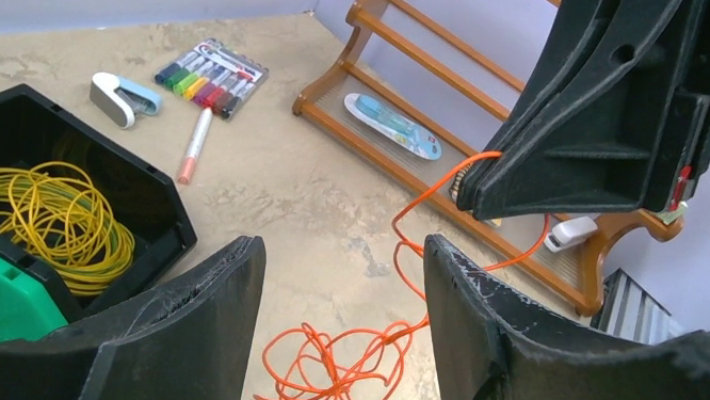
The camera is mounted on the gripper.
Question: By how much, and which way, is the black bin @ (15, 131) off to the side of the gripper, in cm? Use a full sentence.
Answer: Laterally, the black bin @ (15, 131) lies away from the gripper tips by 27.9 cm left.

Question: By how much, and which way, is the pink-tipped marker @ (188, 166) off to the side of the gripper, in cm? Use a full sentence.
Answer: Laterally, the pink-tipped marker @ (188, 166) lies away from the gripper tips by 17.7 cm left.

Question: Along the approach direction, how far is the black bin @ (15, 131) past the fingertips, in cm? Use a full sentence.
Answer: Counting only the direction the gripper points, the black bin @ (15, 131) is ahead of the jaw tips by 19.1 cm.

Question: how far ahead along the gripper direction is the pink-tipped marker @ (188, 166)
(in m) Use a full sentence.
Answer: Only counting the approach direction, the pink-tipped marker @ (188, 166) is forward of the fingertip plane by 0.240 m.

